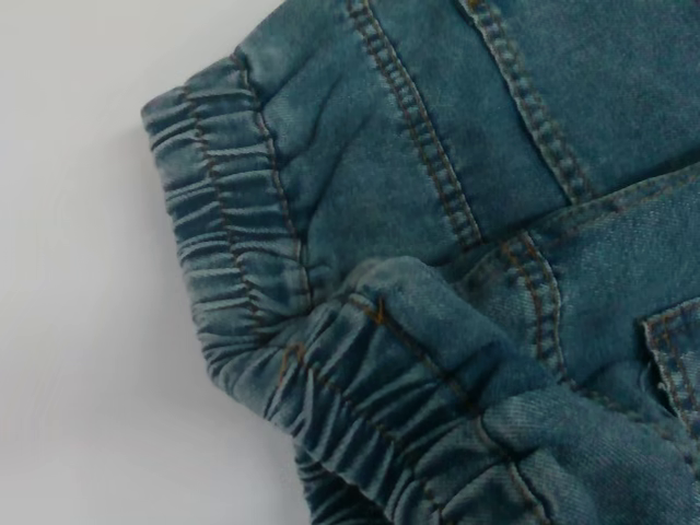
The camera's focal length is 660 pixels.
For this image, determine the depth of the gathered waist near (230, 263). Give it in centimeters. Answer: 24.1
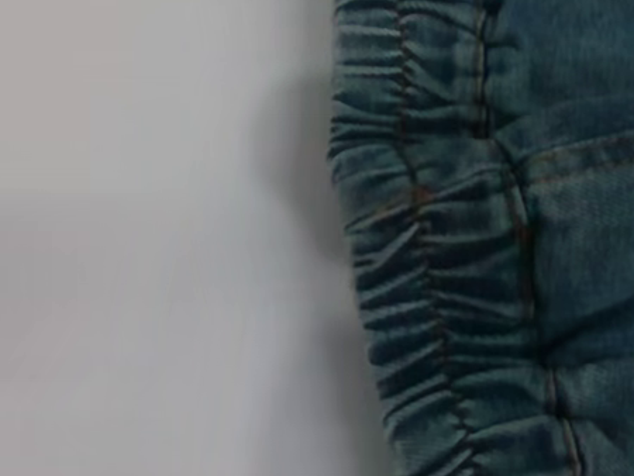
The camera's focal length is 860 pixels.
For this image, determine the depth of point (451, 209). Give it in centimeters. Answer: 21.4
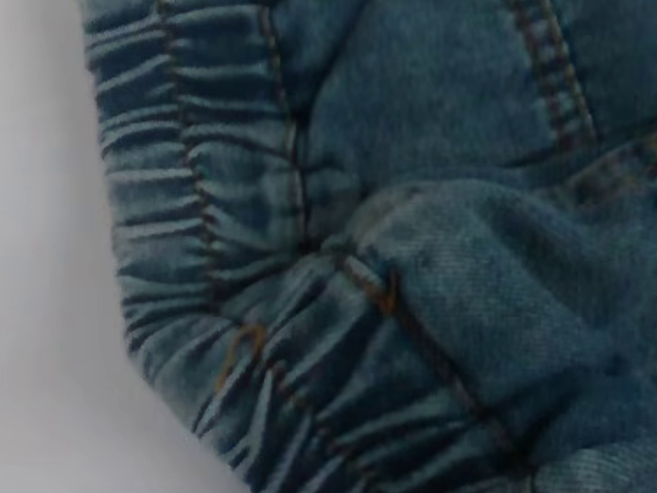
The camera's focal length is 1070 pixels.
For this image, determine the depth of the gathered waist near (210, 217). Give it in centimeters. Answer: 23.2
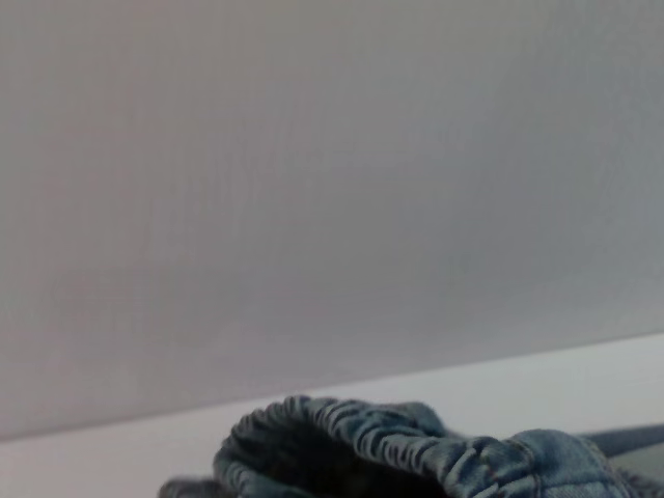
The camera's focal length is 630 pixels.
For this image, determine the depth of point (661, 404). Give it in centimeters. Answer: 49.4
